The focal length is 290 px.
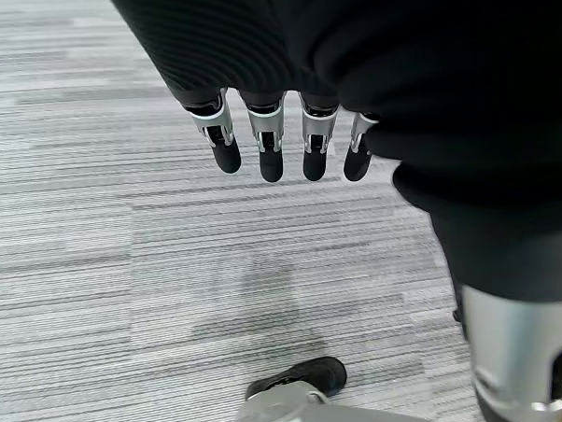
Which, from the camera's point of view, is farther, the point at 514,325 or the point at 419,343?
the point at 419,343

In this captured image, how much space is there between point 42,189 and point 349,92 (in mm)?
784

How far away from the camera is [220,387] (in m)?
0.526

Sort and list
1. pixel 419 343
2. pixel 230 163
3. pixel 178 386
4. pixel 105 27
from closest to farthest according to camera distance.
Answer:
pixel 230 163
pixel 178 386
pixel 419 343
pixel 105 27

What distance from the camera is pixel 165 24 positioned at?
7.4 cm

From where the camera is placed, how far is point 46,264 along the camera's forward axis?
589 millimetres

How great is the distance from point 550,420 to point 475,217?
0.324 ft

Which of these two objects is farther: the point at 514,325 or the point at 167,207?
the point at 167,207

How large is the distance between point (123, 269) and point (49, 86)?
50.9 cm

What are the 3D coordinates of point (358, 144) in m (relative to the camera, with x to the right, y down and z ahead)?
(0.043, -0.037, 0.163)

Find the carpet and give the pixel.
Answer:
(124, 234)

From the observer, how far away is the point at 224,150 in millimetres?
165

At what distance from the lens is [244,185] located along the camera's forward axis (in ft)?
2.252

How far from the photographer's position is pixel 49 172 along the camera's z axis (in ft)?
2.177

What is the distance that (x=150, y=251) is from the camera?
612 mm

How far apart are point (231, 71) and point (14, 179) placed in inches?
31.37

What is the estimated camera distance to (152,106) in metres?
0.746

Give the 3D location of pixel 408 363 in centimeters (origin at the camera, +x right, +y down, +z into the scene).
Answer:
(26.0, 31.2, 56.9)
